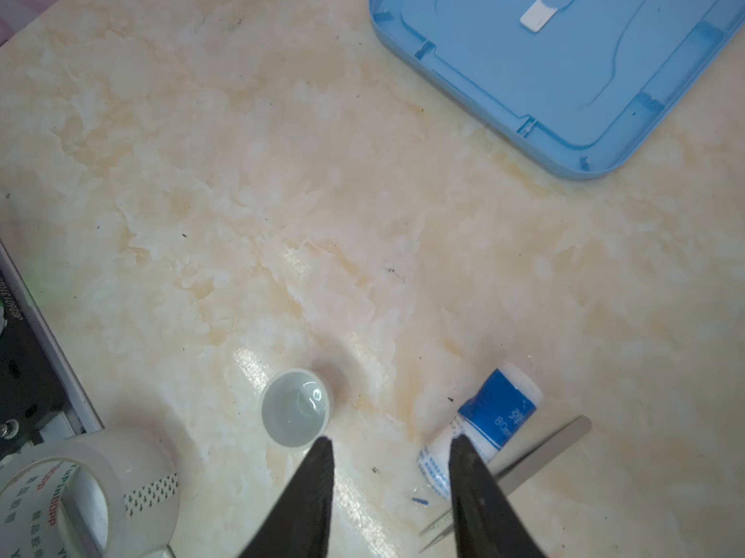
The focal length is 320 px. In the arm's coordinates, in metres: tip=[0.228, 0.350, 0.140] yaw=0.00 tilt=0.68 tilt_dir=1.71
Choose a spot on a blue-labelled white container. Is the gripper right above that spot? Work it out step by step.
Blue-labelled white container: pixel (489, 419)
Spot straight below the gripper: (406, 388)
Error right in the picture ≈ 0.049 m
Error up in the picture ≈ -0.012 m
Picture right, in the arm's axes = (cos(yaw), sin(yaw)) = (cos(0.00), sin(0.00)) = (1.000, 0.000)
Picture up, in the arm's axes = (-sin(yaw), cos(yaw)) = (0.000, 1.000)
Move = error right · picture right + error up · picture up = 0.049 · (1.000, 0.000) + (-0.012) · (0.000, 1.000) = (0.049, -0.012) m
Target = tip + move = (0.228, 0.350) + (0.049, -0.012) = (0.277, 0.338) m
Length of the move = √(0.049² + (-0.012)²) = 0.050 m
Lined up (within 0.02 m)? 0.050 ≥ 0.02, so no
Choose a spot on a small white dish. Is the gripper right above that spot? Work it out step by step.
Small white dish: pixel (297, 397)
Spot straight below the gripper: (406, 388)
Error right in the picture ≈ -0.077 m
Error up in the picture ≈ -0.006 m
Picture right, in the arm's axes = (cos(yaw), sin(yaw)) = (cos(0.00), sin(0.00)) = (1.000, 0.000)
Picture up, in the arm's axes = (-sin(yaw), cos(yaw)) = (0.000, 1.000)
Move = error right · picture right + error up · picture up = -0.077 · (1.000, 0.000) + (-0.006) · (0.000, 1.000) = (-0.077, -0.006) m
Target = tip + move = (0.228, 0.350) + (-0.077, -0.006) = (0.151, 0.344) m
Length of the move = √((-0.077)² + (-0.006)²) = 0.077 m
Lined up (within 0.02 m)? 0.077 ≥ 0.02, so no
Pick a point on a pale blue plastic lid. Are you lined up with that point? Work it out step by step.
Pale blue plastic lid: pixel (575, 87)
Spot straight below the gripper: (406, 388)
Error right in the picture ≈ 0.135 m
Error up in the picture ≈ 0.211 m
Picture right, in the arm's axes = (cos(yaw), sin(yaw)) = (cos(0.00), sin(0.00)) = (1.000, 0.000)
Picture up, in the arm's axes = (-sin(yaw), cos(yaw)) = (0.000, 1.000)
Move = error right · picture right + error up · picture up = 0.135 · (1.000, 0.000) + 0.211 · (0.000, 1.000) = (0.135, 0.211) m
Target = tip + move = (0.228, 0.350) + (0.135, 0.211) = (0.363, 0.561) m
Length of the move = √(0.135² + 0.211²) = 0.250 m
Lined up (within 0.02 m)? 0.250 ≥ 0.02, so no
